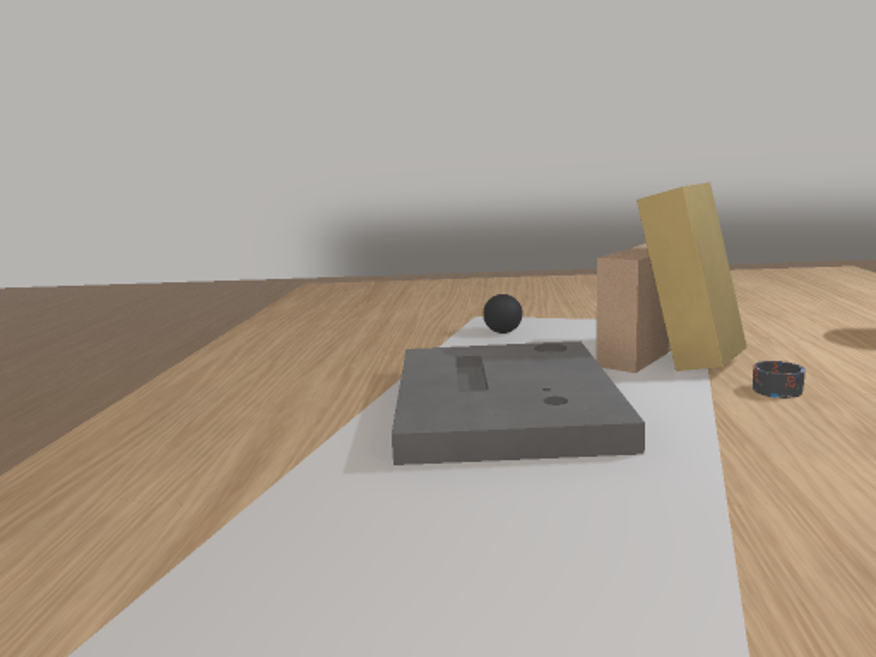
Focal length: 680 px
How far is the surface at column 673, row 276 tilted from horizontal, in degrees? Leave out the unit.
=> 90
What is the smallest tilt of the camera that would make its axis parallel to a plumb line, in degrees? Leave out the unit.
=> 76
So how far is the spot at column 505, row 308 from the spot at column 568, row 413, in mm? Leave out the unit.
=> 280
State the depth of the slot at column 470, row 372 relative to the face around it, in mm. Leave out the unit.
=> 10
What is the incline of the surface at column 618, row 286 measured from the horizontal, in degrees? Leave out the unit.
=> 90
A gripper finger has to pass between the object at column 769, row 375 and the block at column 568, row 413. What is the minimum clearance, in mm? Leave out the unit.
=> 116
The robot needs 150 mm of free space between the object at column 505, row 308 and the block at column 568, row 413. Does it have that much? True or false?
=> false
